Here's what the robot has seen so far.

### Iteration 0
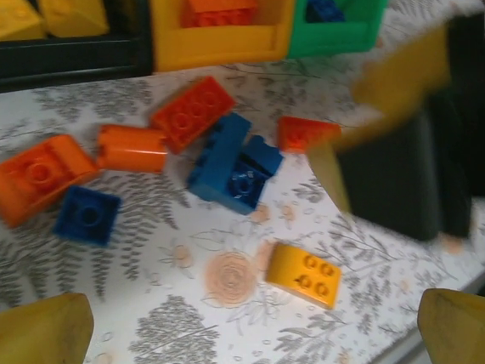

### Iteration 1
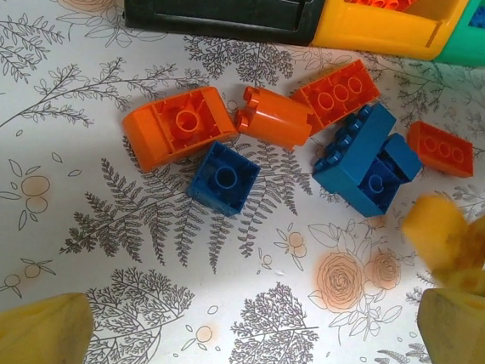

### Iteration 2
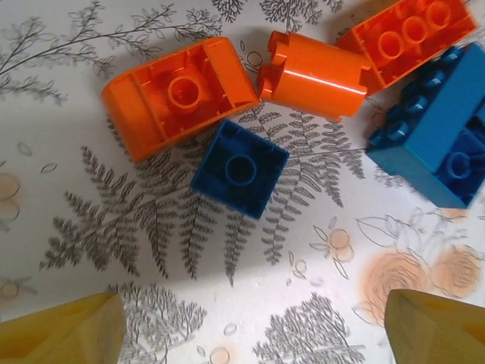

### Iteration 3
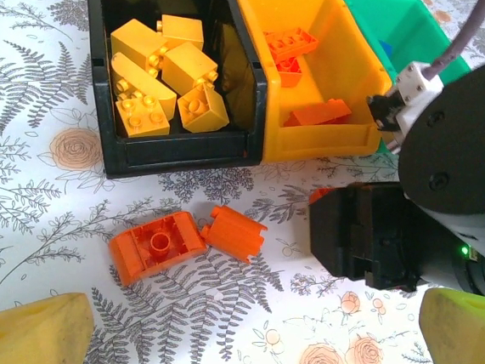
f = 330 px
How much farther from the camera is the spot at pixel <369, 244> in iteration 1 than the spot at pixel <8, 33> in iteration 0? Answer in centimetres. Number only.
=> 4.0
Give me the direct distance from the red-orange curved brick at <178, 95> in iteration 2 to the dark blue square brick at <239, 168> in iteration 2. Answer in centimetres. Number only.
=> 3.9
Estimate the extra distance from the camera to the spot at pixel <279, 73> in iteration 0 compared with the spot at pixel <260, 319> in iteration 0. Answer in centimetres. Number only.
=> 8.0
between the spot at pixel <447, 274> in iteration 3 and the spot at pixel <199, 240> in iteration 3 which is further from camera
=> spot at pixel <199, 240> in iteration 3
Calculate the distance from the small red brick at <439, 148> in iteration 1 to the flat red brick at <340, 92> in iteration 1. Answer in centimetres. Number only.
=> 10.6
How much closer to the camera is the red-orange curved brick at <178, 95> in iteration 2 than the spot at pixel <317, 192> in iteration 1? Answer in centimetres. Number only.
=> 9.6
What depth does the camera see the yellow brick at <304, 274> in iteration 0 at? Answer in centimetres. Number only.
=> 25.3
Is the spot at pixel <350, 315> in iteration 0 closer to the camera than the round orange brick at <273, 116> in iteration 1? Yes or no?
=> no
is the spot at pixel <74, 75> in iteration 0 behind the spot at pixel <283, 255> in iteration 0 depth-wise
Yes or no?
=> no
